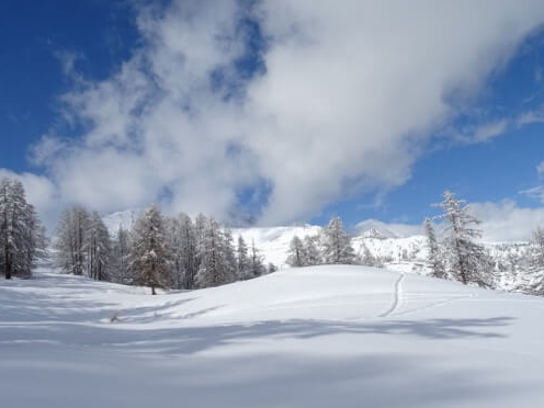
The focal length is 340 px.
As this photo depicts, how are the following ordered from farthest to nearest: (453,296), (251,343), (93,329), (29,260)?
(29,260)
(453,296)
(93,329)
(251,343)

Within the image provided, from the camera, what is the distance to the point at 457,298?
1258 cm

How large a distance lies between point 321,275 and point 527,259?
2333 centimetres

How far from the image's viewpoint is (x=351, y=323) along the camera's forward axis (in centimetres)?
831

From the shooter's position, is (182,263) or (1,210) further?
(182,263)

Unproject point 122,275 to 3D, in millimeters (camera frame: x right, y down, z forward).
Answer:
(-22401, 10813, 53379)

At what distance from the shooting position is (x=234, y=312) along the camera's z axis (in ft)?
49.6

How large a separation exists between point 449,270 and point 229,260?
2799 centimetres

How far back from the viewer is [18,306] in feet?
60.8

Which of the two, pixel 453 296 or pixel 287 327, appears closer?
pixel 287 327

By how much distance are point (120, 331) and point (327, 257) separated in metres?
35.3

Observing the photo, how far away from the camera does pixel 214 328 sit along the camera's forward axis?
855 cm

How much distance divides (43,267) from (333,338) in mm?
66184

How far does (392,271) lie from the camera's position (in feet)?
70.2

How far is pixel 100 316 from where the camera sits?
18197mm

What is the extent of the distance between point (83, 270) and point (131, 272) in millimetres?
14104

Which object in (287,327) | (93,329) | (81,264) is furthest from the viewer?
(81,264)

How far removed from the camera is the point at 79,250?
48.6 m

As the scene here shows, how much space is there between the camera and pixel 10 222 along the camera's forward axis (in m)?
34.6

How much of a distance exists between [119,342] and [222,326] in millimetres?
2589

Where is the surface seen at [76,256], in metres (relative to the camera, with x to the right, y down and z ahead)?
(-26.45, 7.06, 48.46)

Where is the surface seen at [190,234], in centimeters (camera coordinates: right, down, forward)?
(-1251, 467, 5398)
